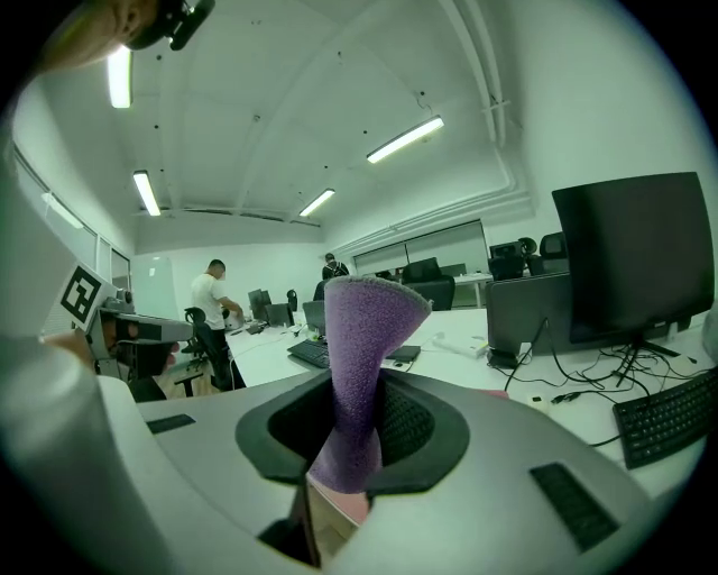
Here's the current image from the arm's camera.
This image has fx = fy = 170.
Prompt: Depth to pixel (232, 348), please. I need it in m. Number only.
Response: 1.132

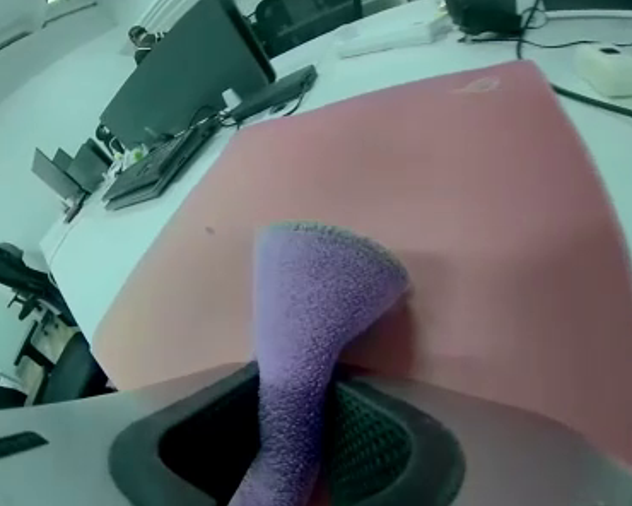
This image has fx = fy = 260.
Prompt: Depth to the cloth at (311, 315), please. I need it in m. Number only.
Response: 0.086

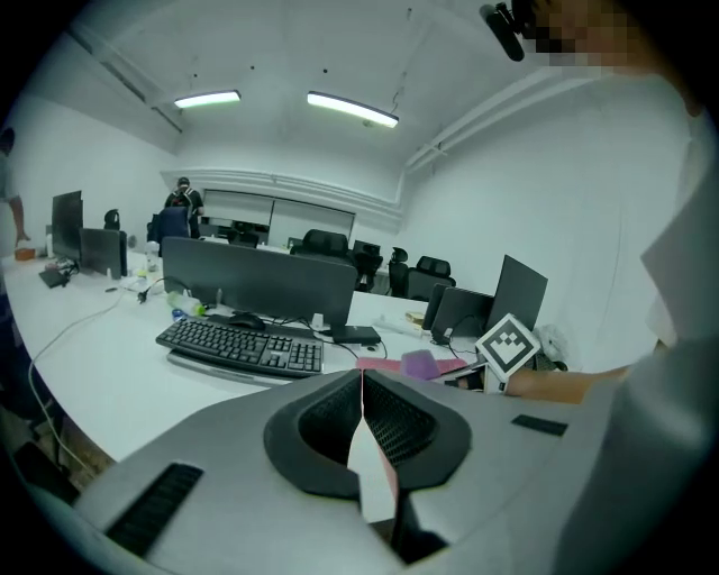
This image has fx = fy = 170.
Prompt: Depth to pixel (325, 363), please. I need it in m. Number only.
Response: 0.450

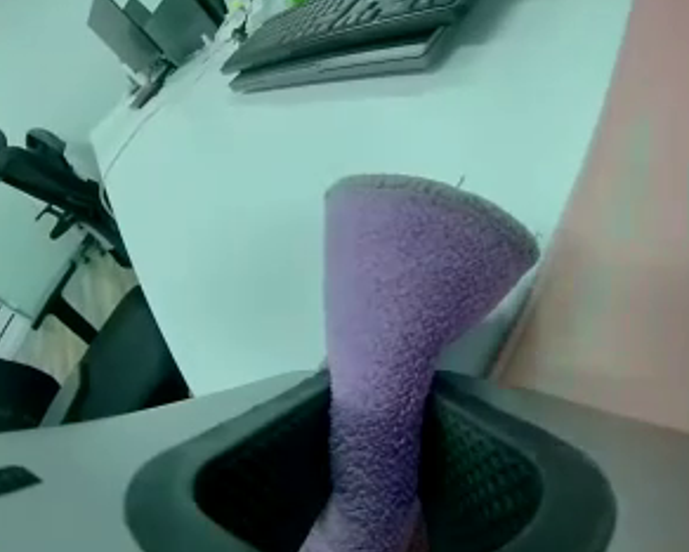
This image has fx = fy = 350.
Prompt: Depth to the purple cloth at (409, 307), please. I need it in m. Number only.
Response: 0.086

